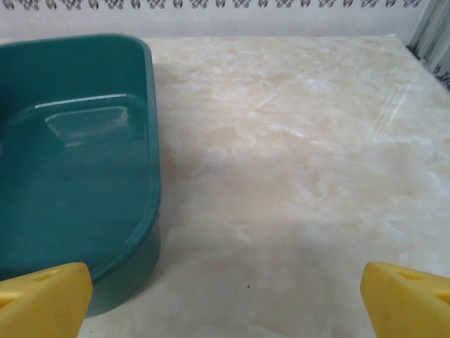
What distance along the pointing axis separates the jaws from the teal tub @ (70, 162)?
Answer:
The teal tub @ (70, 162) is 15.0 centimetres ahead.
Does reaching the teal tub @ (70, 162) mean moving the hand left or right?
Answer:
My answer: left.
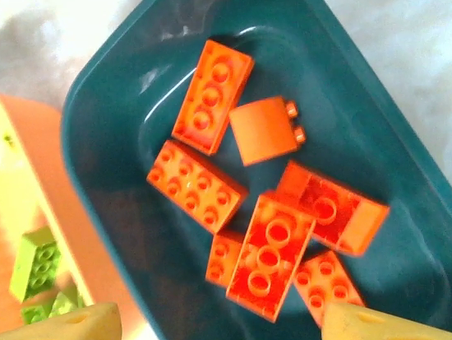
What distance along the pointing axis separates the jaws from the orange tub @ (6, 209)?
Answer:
The orange tub @ (6, 209) is 21.6 centimetres ahead.
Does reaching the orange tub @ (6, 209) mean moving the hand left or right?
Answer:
My answer: left.
